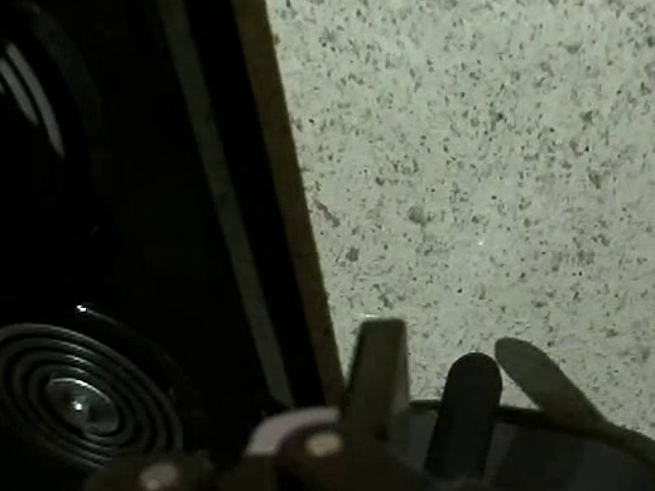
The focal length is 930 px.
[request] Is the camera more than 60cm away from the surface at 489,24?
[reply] no
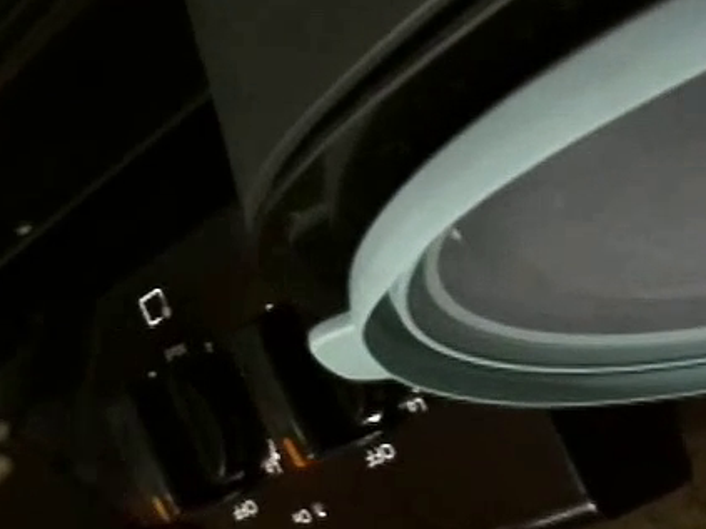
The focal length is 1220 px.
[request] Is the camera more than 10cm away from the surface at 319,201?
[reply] yes
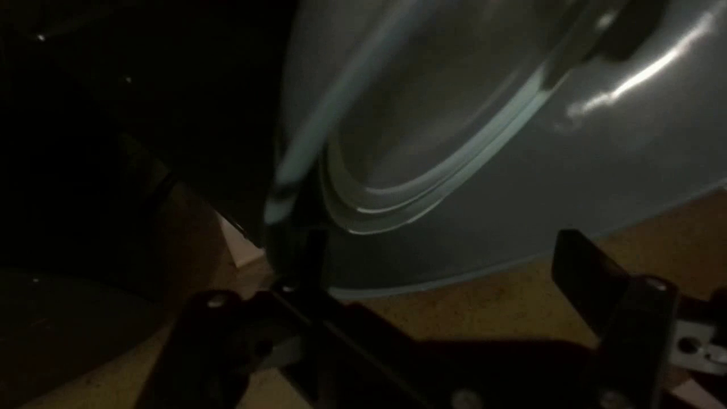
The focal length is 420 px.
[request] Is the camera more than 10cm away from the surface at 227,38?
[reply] yes
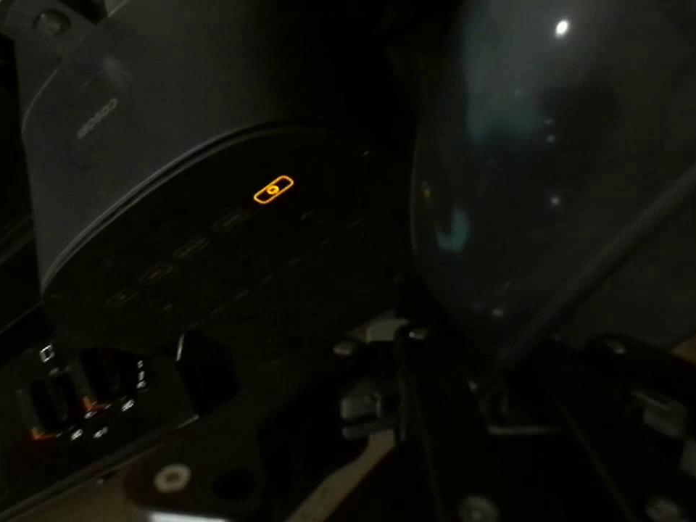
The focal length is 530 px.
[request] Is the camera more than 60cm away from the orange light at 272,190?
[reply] no
